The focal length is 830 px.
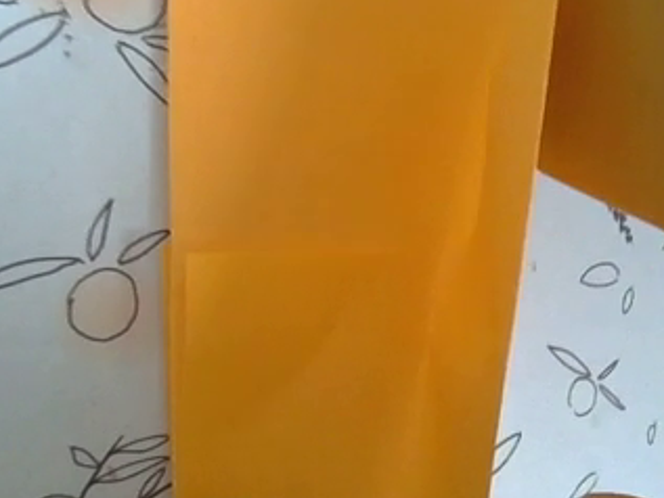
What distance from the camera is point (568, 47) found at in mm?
87

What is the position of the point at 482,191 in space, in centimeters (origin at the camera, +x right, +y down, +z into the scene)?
(2.1, -0.8, 11.1)

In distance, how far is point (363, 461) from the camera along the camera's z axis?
0.110 m

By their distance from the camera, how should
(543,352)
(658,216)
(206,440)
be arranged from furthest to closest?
(543,352)
(206,440)
(658,216)

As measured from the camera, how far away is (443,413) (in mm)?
111

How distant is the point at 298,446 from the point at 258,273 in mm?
23

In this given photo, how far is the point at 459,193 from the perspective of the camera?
11.8 centimetres

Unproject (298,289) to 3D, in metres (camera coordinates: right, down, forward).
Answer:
(-0.004, 0.005, 0.108)

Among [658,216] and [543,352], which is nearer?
[658,216]

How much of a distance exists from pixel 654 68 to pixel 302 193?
0.162 feet

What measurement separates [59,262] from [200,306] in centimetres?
1.7

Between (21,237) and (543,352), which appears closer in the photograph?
(21,237)

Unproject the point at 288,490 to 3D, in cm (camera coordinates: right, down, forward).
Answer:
(-0.5, 3.1, 10.6)

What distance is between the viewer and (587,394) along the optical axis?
136 mm

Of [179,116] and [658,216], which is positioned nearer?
[658,216]

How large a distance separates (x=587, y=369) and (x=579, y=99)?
0.207ft

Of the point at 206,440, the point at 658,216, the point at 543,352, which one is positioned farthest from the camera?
the point at 543,352

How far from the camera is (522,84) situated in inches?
3.70

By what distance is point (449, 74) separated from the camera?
0.389ft

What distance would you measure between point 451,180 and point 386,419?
35mm

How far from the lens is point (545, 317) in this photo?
5.22 inches

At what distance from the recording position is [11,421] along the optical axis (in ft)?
0.300

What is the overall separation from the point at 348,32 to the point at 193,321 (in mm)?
44
